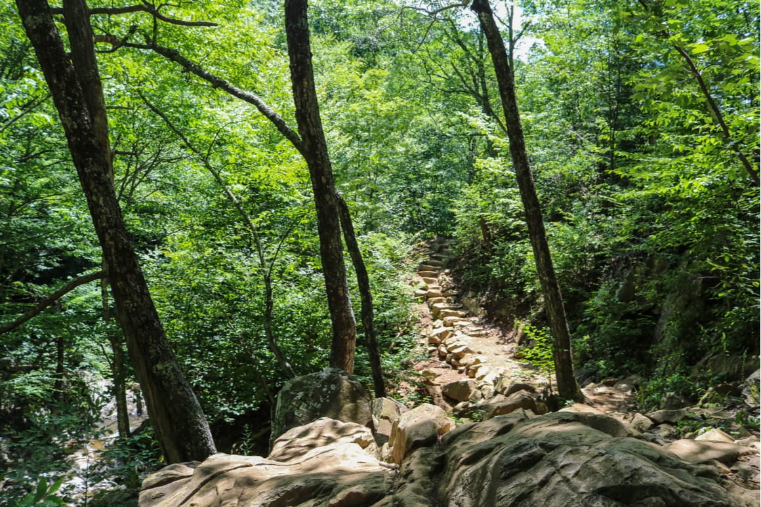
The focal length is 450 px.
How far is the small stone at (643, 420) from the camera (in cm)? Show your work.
Opposite edges: (632, 417), (651, 428)
Actual span ≈ 20.8 cm
Span in the image = √((651 − 632)² + (428 − 417)²) = 22 px
Depth = focal length × actual span / span in the image = 450 × 20.8 / 22 = 425.5 cm
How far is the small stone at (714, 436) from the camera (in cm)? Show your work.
Opposite edges: (694, 438), (735, 440)
Actual span ≈ 25.3 cm
Span in the image = √((735 − 694)² + (440 − 438)²) = 41 px
Depth = focal length × actual span / span in the image = 450 × 25.3 / 41 = 277.7 cm
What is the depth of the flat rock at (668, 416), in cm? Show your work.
Opposite edges: (645, 414), (686, 413)
Actual span ≈ 38.8 cm
Span in the image = √((686 − 645)² + (414 − 413)²) = 41 px
Depth = focal length × actual span / span in the image = 450 × 38.8 / 41 = 425.9 cm
